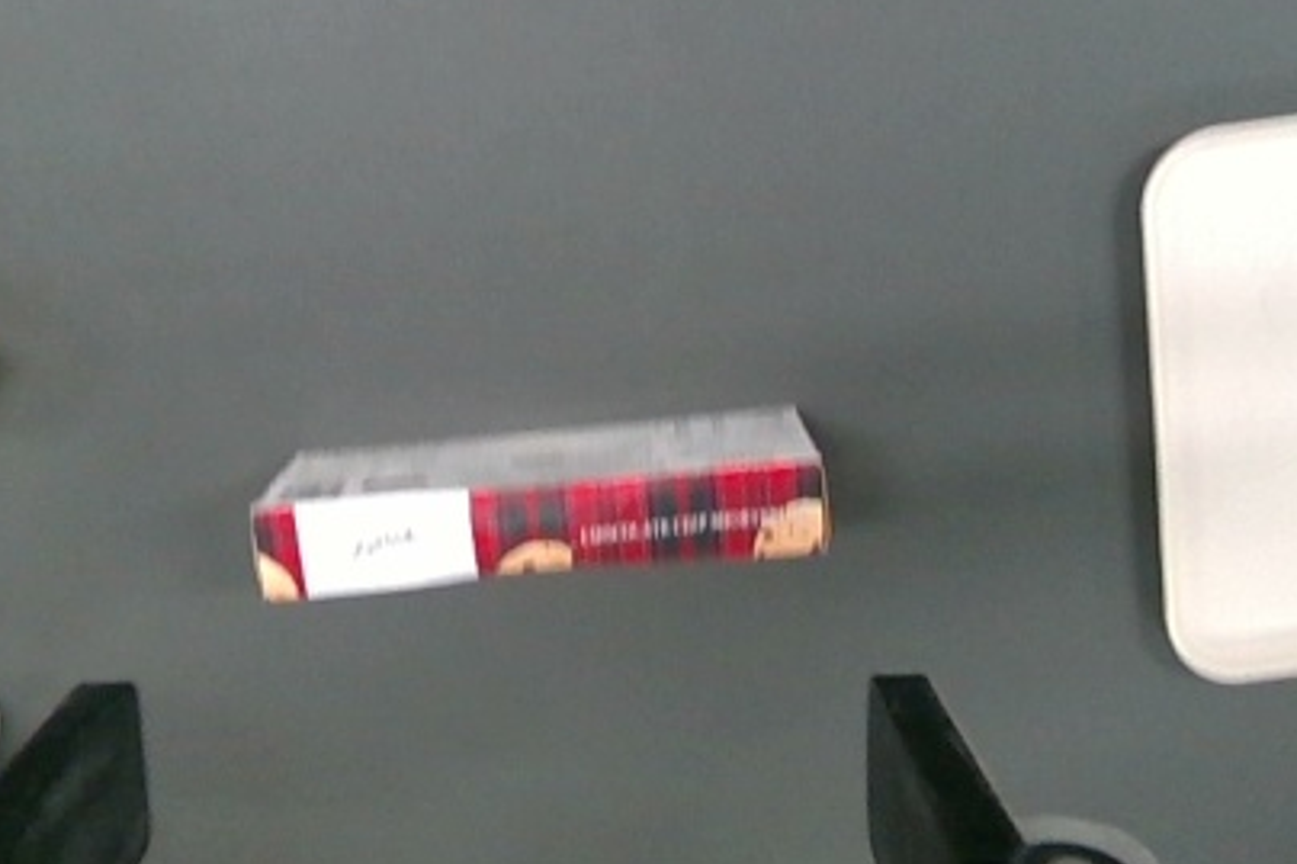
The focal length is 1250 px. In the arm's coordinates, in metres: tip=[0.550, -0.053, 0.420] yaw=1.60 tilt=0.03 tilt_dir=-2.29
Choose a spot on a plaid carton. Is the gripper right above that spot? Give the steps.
Plaid carton: pixel (688, 489)
Going straight down, the gripper lands at: (575, 263)
Error right in the picture ≈ 0.047 m
Error up in the picture ≈ -0.081 m
Picture right, in the arm's axes = (cos(yaw), sin(yaw)) = (cos(1.60), sin(1.60)) = (-0.029, 1.000)
Picture up, in the arm's axes = (-sin(yaw), cos(yaw)) = (-1.000, -0.029)
Move = error right · picture right + error up · picture up = 0.047 · (-0.029, 1.000) + (-0.081) · (-1.000, -0.029) = (0.080, 0.049) m
Goal = tip + move = (0.550, -0.053) + (0.080, 0.049) = (0.630, -0.004) m
Length of the move = √(0.080² + 0.049²) = 0.094 m
Lined up (within 0.02 m)? 0.094 ≥ 0.02, so no
